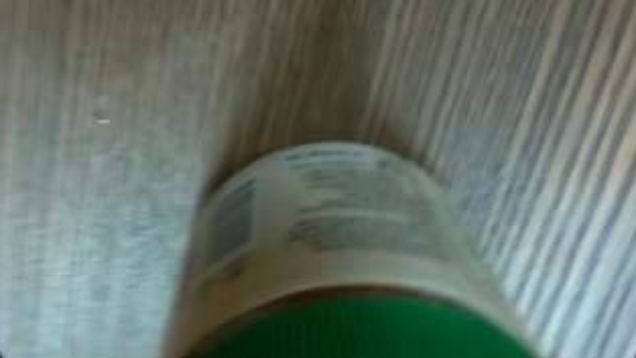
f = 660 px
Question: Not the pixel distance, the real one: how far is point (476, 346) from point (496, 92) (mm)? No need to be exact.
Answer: 70 millimetres.

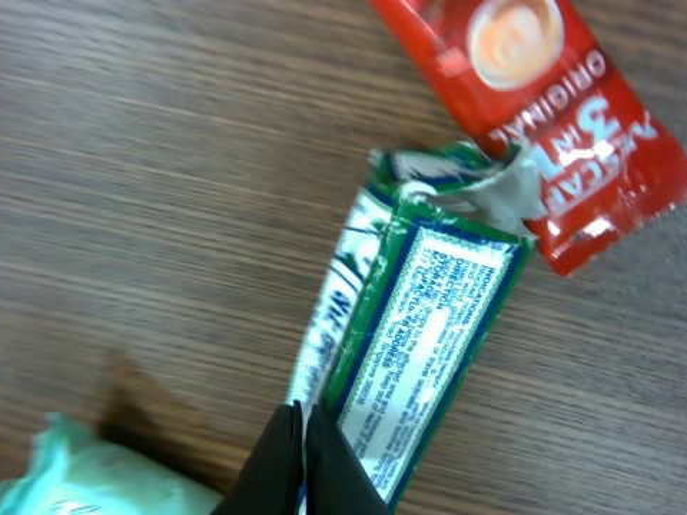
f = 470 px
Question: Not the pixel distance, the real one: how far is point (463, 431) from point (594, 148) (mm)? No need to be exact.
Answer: 84 millimetres.

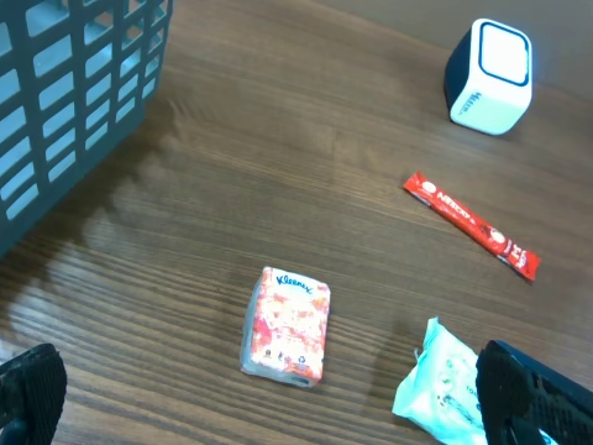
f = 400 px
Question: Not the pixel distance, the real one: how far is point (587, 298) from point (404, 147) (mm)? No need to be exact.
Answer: 245 millimetres.

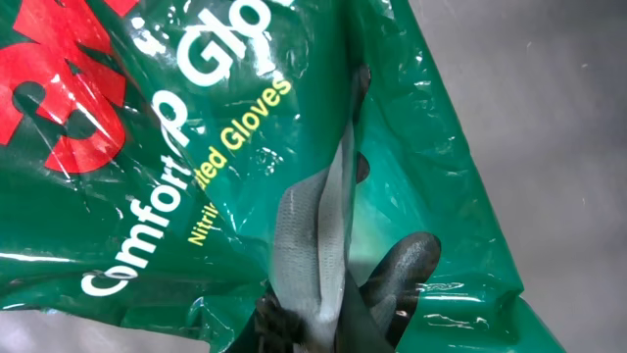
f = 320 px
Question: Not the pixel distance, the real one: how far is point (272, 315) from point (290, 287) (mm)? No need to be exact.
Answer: 7 millimetres.

